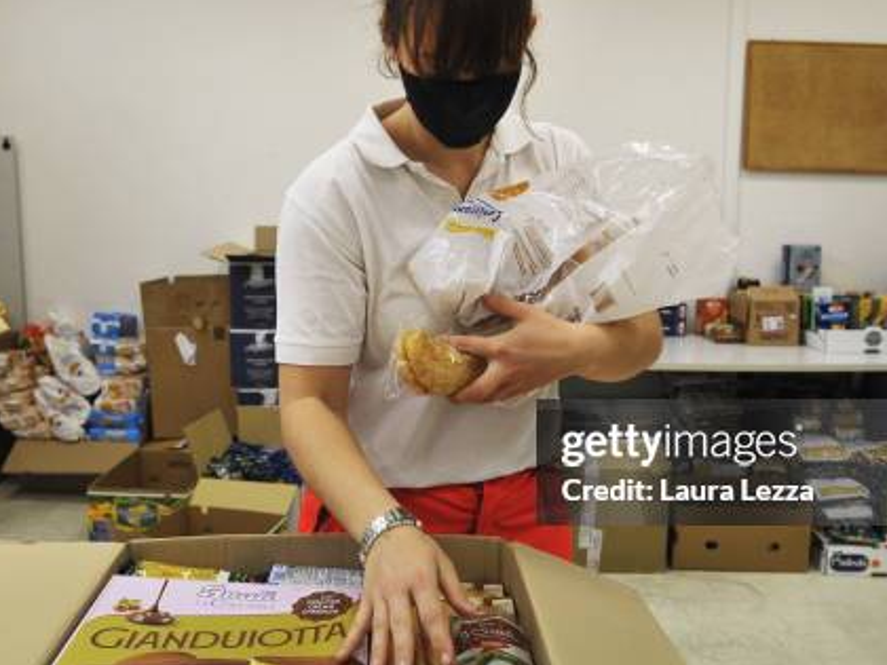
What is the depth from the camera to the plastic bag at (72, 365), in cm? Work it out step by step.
Edge pixels: (49, 333), (90, 397)
Physical span parallel to the image plane: about 34.8 cm
Apparent span = sqrt((90 - 49)^2 + (397 - 333)^2) = 76 px
Focal length: about 830 px
Depth = focal length * physical span / apparent span = 830 * 34.8 / 76 = 380.1 cm
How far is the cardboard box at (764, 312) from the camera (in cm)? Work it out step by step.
Edge pixels: (729, 312), (801, 312)
Physical span parallel to the image plane: about 30.3 cm
Apparent span = 801 - 729 = 72 px
Depth = focal length * physical span / apparent span = 830 * 30.3 / 72 = 349.3 cm
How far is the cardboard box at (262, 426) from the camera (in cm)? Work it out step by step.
Edge pixels: (237, 426), (280, 426)
Physical span parallel to the image plane: about 18.3 cm
Apparent span = 280 - 237 = 43 px
Depth = focal length * physical span / apparent span = 830 * 18.3 / 43 = 353.2 cm
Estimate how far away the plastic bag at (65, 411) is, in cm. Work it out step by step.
Edge pixels: (58, 378), (59, 439)
Physical span parallel to the image plane: about 27.9 cm
Apparent span = sqrt((59 - 58)^2 + (439 - 378)^2) = 61 px
Depth = focal length * physical span / apparent span = 830 * 27.9 / 61 = 379.6 cm
